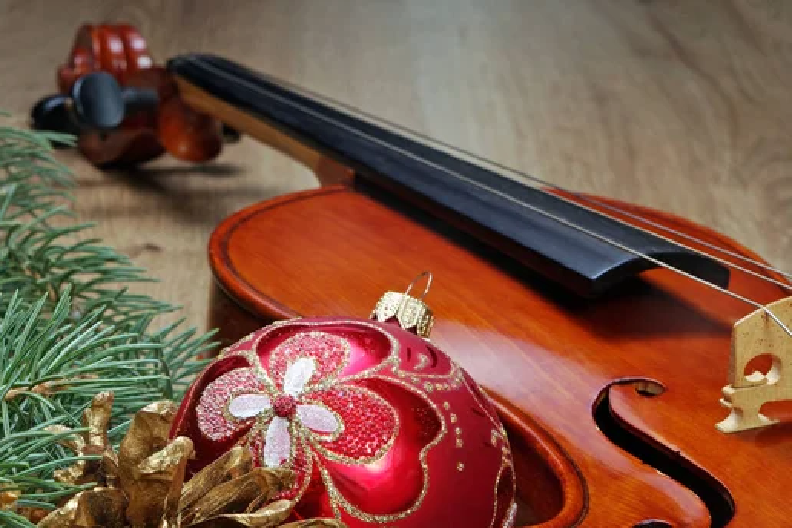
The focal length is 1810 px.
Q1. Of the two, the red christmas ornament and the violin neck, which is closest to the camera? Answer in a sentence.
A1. Between the red christmas ornament and the violin neck, the one that comes first in depth is the red christmas ornament.

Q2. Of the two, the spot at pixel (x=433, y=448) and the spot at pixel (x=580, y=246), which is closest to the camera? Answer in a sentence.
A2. Between the spot at pixel (x=433, y=448) and the spot at pixel (x=580, y=246), the one that comes first in depth is the spot at pixel (x=433, y=448).

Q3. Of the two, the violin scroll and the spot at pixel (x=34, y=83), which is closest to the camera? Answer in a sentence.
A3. Between the violin scroll and the spot at pixel (x=34, y=83), the one that comes first in depth is the violin scroll.

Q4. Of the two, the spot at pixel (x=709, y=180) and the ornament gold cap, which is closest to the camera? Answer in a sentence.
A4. Between the spot at pixel (x=709, y=180) and the ornament gold cap, the one that comes first in depth is the ornament gold cap.

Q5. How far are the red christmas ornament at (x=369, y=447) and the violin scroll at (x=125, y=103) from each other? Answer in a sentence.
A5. The actual distance between the red christmas ornament at (x=369, y=447) and the violin scroll at (x=125, y=103) is close to 0.401 m.

